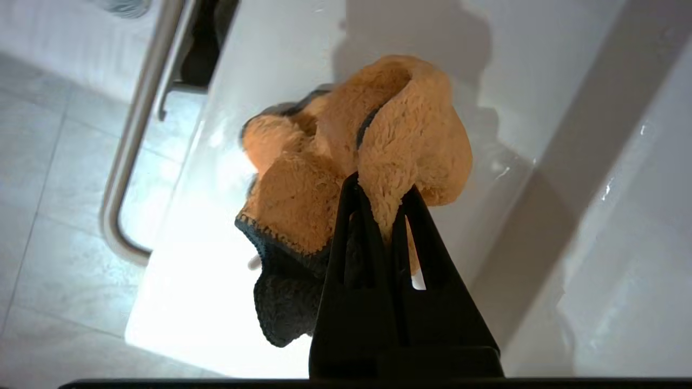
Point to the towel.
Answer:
(411, 134)

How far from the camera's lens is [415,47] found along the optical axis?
9.22 inches

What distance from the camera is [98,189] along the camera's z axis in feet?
2.93
